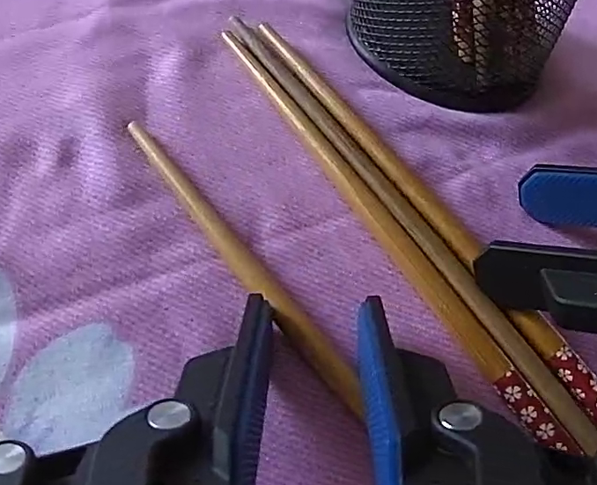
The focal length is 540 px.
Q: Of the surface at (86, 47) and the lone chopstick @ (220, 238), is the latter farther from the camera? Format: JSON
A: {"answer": false}
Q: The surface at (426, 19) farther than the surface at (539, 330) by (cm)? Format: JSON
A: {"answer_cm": 2.6}
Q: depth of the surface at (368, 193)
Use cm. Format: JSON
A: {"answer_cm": 15.0}
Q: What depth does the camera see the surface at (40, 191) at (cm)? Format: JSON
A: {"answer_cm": 14.2}
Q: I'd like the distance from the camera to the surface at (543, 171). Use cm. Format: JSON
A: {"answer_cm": 14.6}
